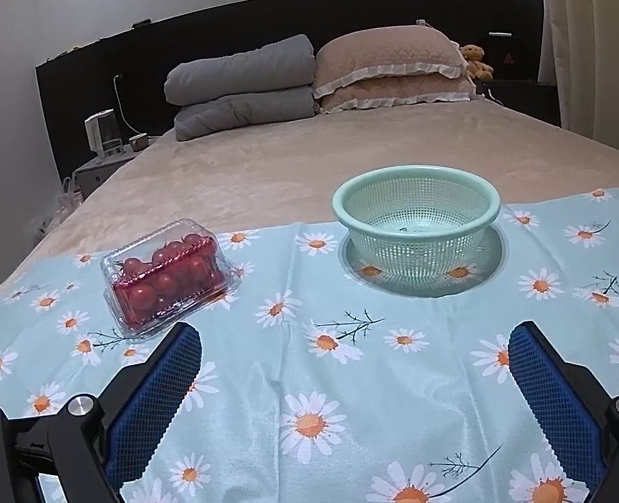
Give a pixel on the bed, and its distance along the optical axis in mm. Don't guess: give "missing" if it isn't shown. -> (242, 166), 926 mm
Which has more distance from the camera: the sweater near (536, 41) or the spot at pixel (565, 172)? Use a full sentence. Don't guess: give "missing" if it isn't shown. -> missing
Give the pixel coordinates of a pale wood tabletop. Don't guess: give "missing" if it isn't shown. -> missing
